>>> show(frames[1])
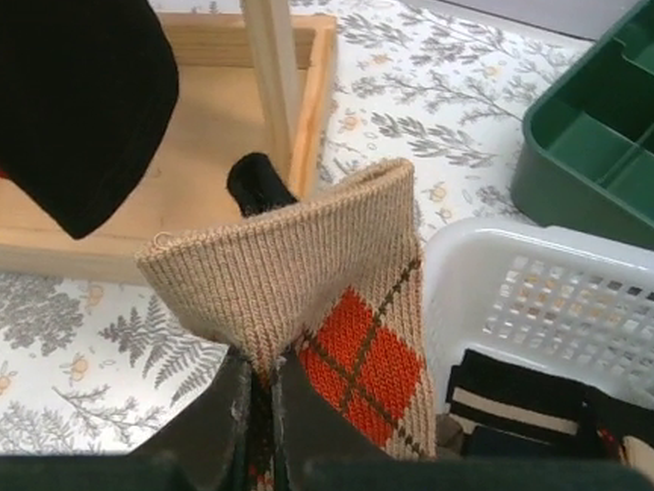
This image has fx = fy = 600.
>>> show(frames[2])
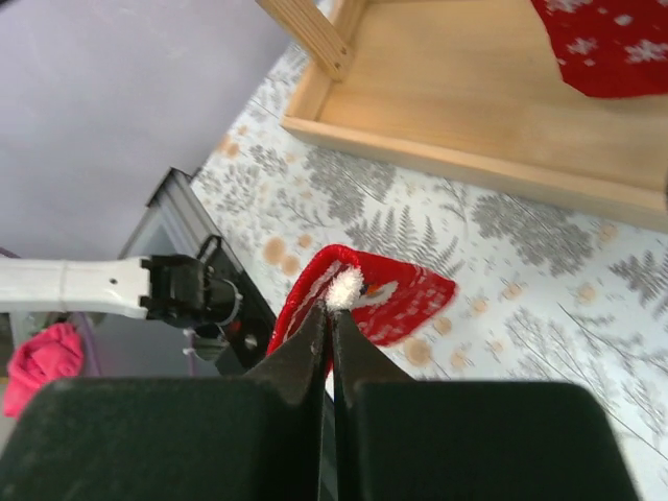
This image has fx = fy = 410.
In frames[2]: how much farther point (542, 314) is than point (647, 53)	12.4 cm
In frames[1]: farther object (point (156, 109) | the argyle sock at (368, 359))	point (156, 109)
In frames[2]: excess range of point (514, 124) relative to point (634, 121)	6.2 cm
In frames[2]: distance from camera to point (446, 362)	41.7 cm
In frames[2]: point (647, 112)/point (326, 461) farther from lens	point (647, 112)
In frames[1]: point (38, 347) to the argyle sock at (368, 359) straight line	37.2 cm
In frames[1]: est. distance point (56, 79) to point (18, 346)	28.5 cm
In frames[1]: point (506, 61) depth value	54.3 cm
